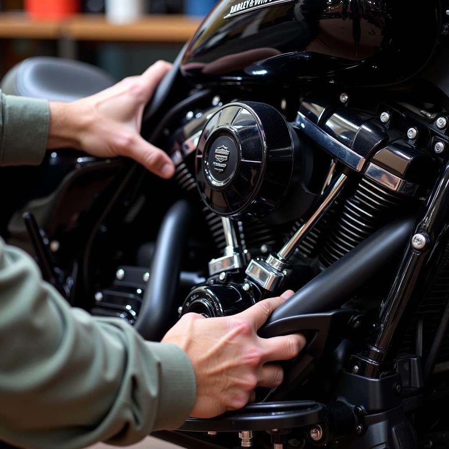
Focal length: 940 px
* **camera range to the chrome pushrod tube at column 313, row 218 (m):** 1.21
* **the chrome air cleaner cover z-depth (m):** 1.19
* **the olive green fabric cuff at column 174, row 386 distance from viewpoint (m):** 1.05
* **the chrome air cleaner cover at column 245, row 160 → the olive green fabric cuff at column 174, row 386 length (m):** 0.31
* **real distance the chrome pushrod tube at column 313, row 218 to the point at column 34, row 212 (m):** 0.56
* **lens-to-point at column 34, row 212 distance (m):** 1.56
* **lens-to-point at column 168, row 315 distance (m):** 1.35
